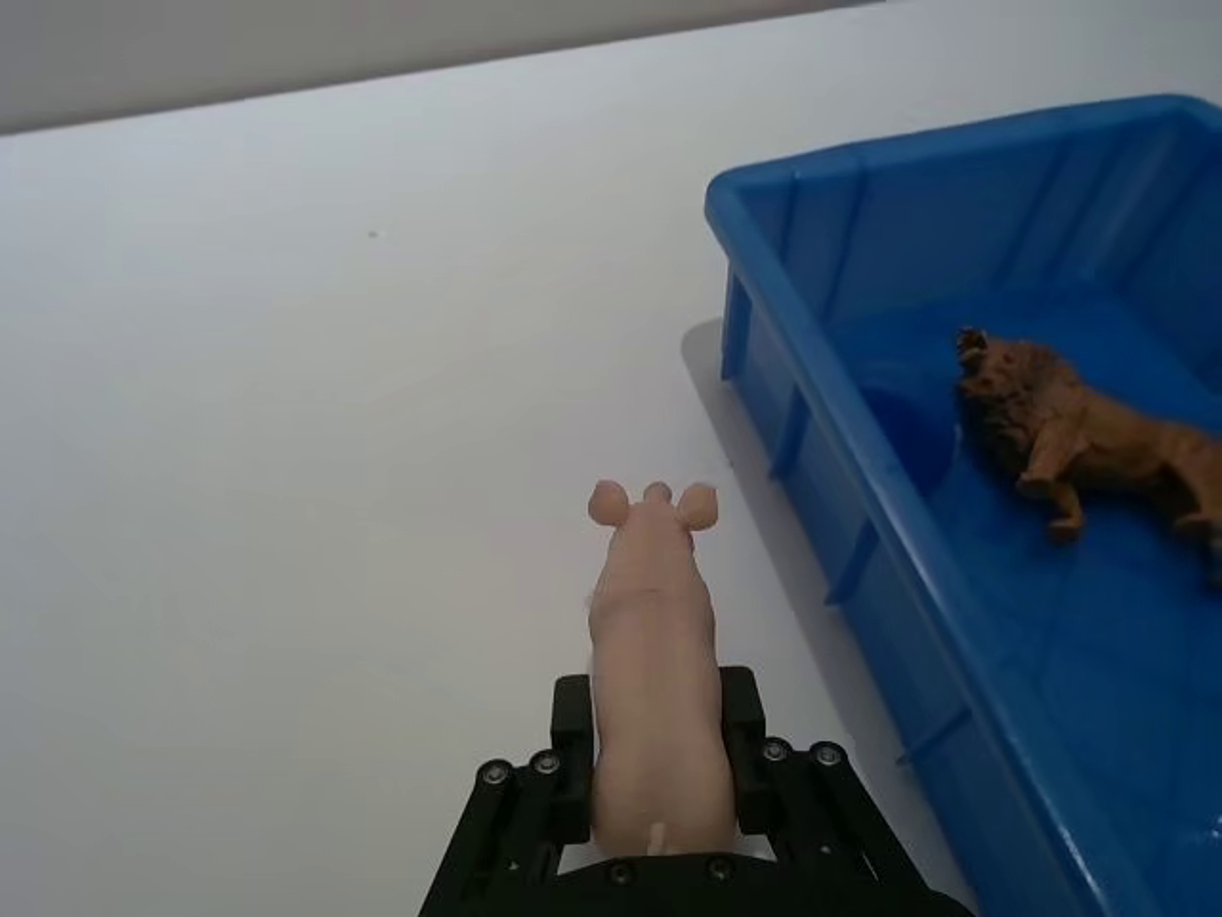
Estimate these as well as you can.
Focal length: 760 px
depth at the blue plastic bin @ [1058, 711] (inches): 7.9
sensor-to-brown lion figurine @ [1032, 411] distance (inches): 8.8
